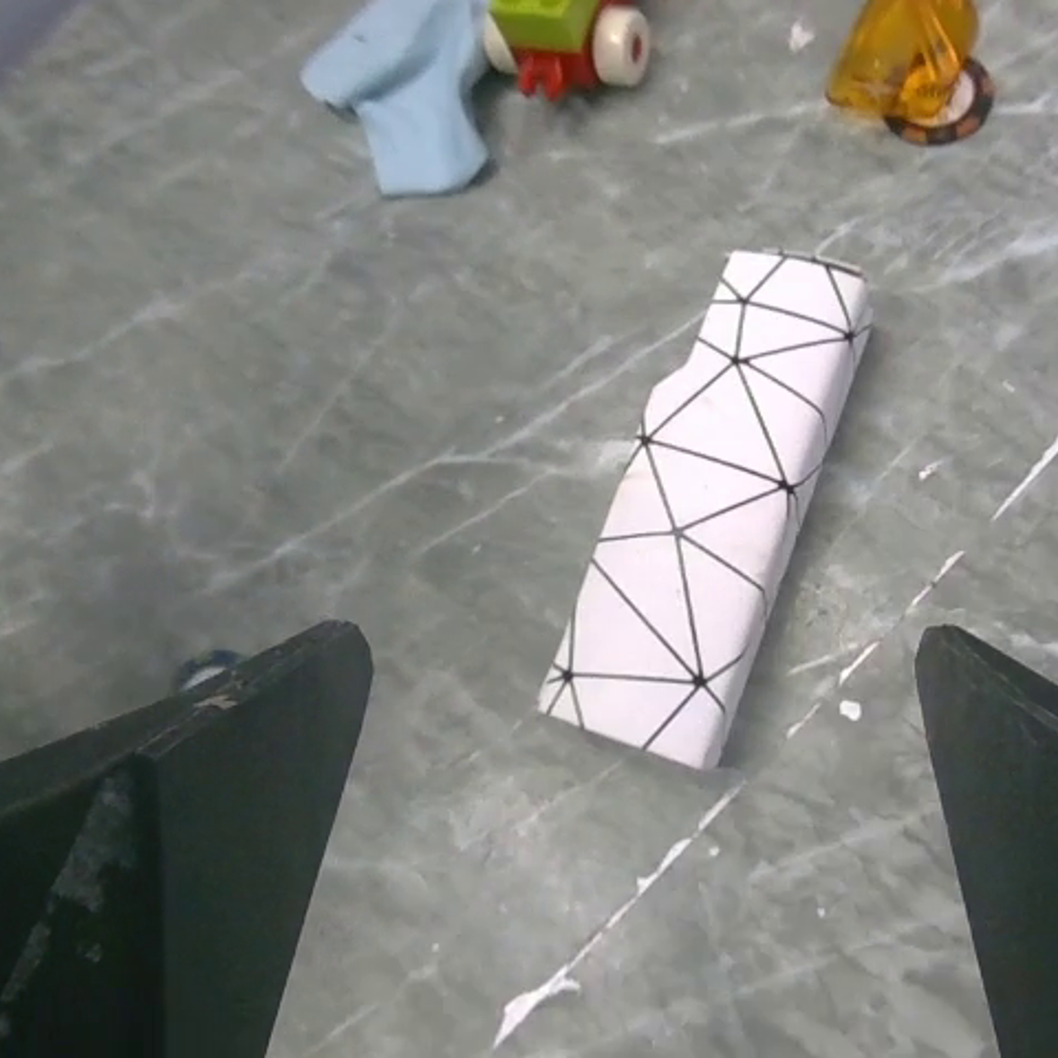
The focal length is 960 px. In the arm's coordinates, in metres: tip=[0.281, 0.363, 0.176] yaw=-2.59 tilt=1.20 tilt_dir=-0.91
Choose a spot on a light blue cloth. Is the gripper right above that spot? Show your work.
Light blue cloth: pixel (397, 67)
Spot straight below the gripper: (785, 740)
Gap right in the picture ~ -0.154 m
Gap up in the picture ~ 0.280 m
Picture right, in the arm's axes = (cos(yaw), sin(yaw)) = (cos(-2.59), sin(-2.59)) = (-0.852, -0.524)
Picture up, in the arm's axes = (-sin(yaw), cos(yaw)) = (0.524, -0.852)
Move = gap right * picture right + gap up * picture up = -0.154 * (-0.852, -0.524) + 0.280 * (0.524, -0.852) = (0.278, -0.158) m
Target = tip + move = (0.281, 0.363) + (0.278, -0.158) = (0.559, 0.205) m
Length of the move = sqrt(0.278**2 + (-0.158)**2) = 0.320 m
Lined up (within 0.02 m)? 0.320 >= 0.02, so no
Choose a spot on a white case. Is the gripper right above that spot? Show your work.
White case: pixel (704, 523)
Spot straight below the gripper: (785, 740)
Gap right in the picture ~ -0.017 m
Gap up in the picture ~ 0.061 m
Picture right, in the arm's axes = (cos(yaw), sin(yaw)) = (cos(-2.59), sin(-2.59)) = (-0.852, -0.524)
Picture up, in the arm's axes = (-sin(yaw), cos(yaw)) = (0.524, -0.852)
Move = gap right * picture right + gap up * picture up = -0.017 * (-0.852, -0.524) + 0.061 * (0.524, -0.852) = (0.046, -0.043) m
Target = tip + move = (0.281, 0.363) + (0.046, -0.043) = (0.327, 0.320) m
Length of the move = sqrt(0.046**2 + (-0.043)**2) = 0.063 m
Lined up (within 0.02 m)? 0.063 >= 0.02, so no
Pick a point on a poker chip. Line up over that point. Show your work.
Poker chip: pixel (968, 109)
Spot straight below the gripper: (785, 740)
Gap right in the picture ~ 0.074 m
Gap up in the picture ~ 0.222 m
Picture right, in the arm's axes = (cos(yaw), sin(yaw)) = (cos(-2.59), sin(-2.59)) = (-0.852, -0.524)
Picture up, in the arm's axes = (-sin(yaw), cos(yaw)) = (0.524, -0.852)
Move = gap right * picture right + gap up * picture up = 0.074 * (-0.852, -0.524) + 0.222 * (0.524, -0.852) = (0.053, -0.228) m
Target = tip + move = (0.281, 0.363) + (0.053, -0.228) = (0.334, 0.135) m
Length of the move = sqrt(0.053**2 + (-0.228)**2) = 0.234 m
Lined up before the move (within 0.02 m)? 0.234 >= 0.02, so no
